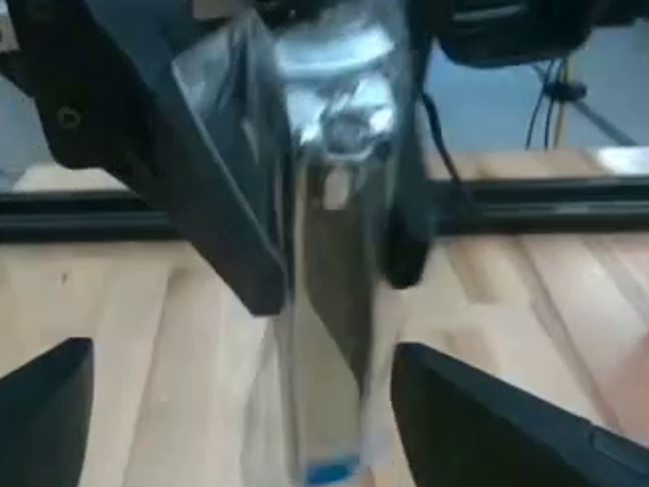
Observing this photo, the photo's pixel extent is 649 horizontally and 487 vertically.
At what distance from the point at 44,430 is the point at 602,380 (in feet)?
1.404

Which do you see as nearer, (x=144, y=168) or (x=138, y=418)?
(x=144, y=168)

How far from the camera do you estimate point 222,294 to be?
19.97 inches

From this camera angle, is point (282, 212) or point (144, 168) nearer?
point (282, 212)

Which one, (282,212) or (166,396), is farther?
(166,396)

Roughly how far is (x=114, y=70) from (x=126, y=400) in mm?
327

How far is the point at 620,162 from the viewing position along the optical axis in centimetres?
73.0

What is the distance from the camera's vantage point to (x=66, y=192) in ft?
2.022

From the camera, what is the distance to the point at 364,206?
0.090 meters

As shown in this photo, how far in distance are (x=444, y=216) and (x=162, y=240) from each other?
24.8 centimetres

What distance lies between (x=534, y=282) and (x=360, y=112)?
480 millimetres

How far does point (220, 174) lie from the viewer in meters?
0.093

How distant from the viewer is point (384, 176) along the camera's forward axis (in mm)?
90

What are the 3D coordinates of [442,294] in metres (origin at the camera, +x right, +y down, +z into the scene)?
(0.086, 0.039, 0.519)

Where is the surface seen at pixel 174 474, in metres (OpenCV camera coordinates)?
(-0.084, 0.130, 0.353)

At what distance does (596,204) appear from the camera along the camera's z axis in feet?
2.071

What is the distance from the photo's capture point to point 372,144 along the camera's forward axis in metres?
0.089

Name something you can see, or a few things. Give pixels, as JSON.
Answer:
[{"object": "slim clear-wrapped toiletry", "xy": [330, 270]}]
